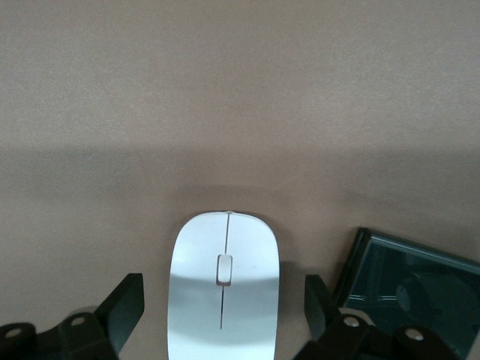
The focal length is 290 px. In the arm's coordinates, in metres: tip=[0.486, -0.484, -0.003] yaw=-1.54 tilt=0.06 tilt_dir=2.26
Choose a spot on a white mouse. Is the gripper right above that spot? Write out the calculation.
White mouse: at (223, 289)
Spot straight below the gripper: (224, 293)
Gap right in the picture ≈ 0.002 m
Gap up in the picture ≈ 0.011 m
Picture right, in the arm's axes = (cos(yaw), sin(yaw)) = (cos(-1.54), sin(-1.54)) = (0.031, -1.000)
Picture up, in the arm's axes = (-sin(yaw), cos(yaw)) = (1.000, 0.031)
Move = gap right · picture right + gap up · picture up = 0.002 · (0.031, -1.000) + 0.011 · (1.000, 0.031) = (0.011, -0.002) m
Goal = tip + move = (0.486, -0.484) + (0.011, -0.002) = (0.497, -0.486) m
Distance to move = √(0.011² + (-0.002)²) = 0.011 m
Lined up (within 0.02 m)? 0.011 < 0.02, so yes
